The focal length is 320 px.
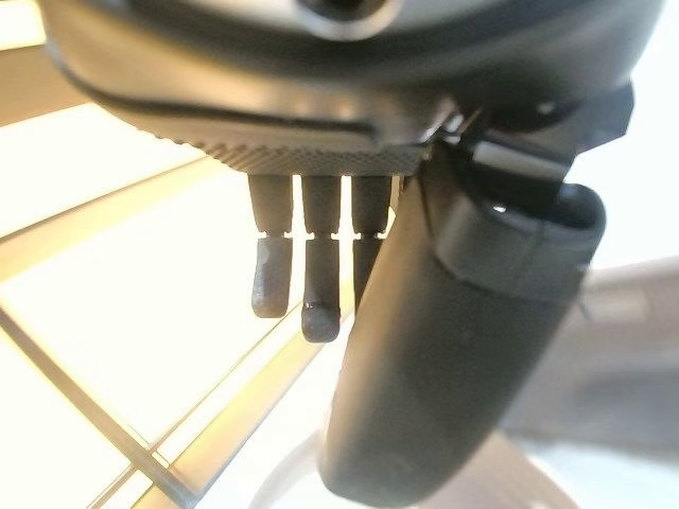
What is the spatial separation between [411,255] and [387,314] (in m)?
0.014

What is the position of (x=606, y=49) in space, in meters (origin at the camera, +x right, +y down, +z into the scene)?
(0.032, -0.028, 0.041)

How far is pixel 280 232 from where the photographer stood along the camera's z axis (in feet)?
0.428

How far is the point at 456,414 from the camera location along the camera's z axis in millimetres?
70

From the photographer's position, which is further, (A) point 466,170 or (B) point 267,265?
(B) point 267,265

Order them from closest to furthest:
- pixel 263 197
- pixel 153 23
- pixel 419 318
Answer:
pixel 153 23 < pixel 419 318 < pixel 263 197

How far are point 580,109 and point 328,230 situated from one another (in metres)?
0.101

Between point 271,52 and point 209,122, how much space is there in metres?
0.021

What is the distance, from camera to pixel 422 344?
0.063 m

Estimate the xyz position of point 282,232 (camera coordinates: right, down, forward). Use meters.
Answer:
(-0.030, -0.015, 0.131)

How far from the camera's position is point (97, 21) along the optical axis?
1.60 inches

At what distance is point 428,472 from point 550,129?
7.9cm

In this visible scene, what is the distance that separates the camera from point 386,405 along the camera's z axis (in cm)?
7.3

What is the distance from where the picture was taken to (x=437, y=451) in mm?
76

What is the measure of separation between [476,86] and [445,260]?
2.6 cm

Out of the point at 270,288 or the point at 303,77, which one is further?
the point at 270,288

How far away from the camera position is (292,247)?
136mm

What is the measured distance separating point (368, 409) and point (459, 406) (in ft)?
0.067

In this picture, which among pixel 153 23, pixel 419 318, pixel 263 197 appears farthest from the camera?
pixel 263 197

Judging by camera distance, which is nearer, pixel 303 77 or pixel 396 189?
pixel 303 77

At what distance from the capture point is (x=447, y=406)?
69 millimetres

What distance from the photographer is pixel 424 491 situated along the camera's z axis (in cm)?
8.6

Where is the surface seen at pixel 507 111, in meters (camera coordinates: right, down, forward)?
(0.023, -0.024, 0.049)
